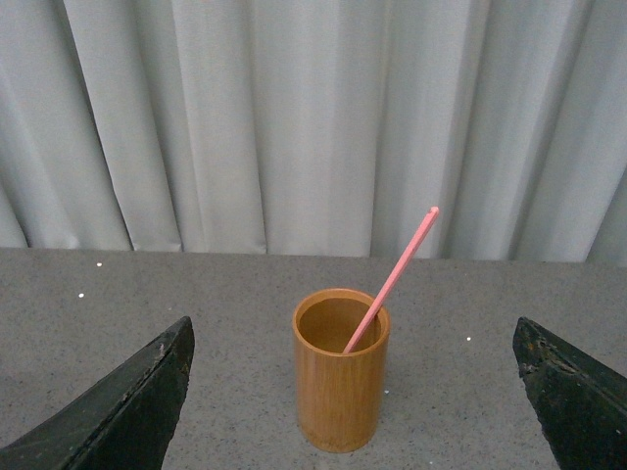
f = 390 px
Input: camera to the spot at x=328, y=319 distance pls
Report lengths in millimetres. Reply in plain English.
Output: That's 359 millimetres.
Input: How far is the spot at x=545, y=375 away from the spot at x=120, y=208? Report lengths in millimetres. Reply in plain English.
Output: The distance is about 621 millimetres.
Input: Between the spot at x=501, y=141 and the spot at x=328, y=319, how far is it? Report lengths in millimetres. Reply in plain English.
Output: About 399 millimetres, straight-line.
